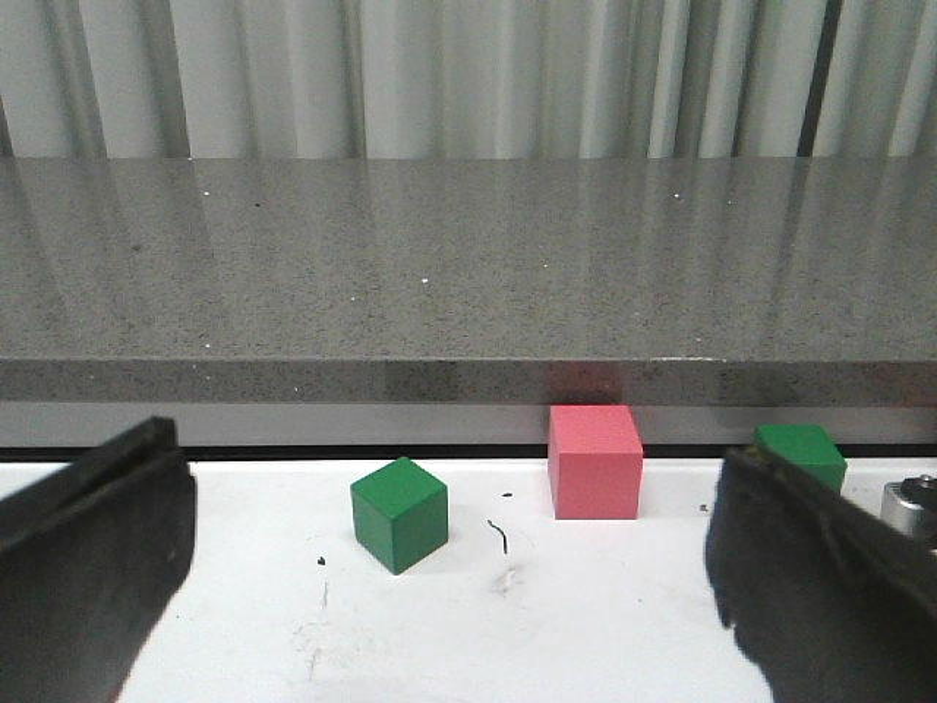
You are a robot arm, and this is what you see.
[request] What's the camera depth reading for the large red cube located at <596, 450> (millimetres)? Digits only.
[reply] 499
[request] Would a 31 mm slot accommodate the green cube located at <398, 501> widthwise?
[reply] No.
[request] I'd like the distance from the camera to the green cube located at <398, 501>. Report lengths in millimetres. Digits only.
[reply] 471
